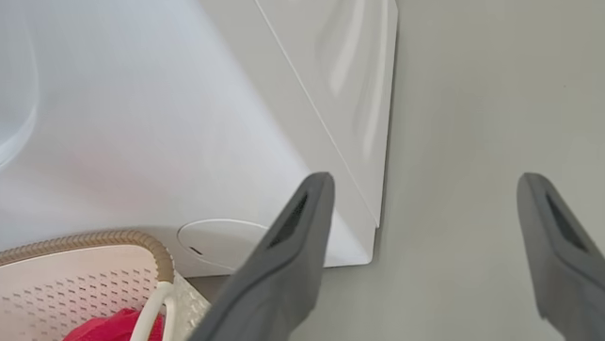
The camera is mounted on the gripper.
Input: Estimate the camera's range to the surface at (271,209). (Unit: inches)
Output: 14.7
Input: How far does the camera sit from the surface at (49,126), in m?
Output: 0.333
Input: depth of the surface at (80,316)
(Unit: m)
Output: 0.534
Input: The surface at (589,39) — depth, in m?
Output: 0.501
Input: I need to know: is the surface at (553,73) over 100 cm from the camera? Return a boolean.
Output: false
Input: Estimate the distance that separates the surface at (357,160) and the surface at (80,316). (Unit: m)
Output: 0.323
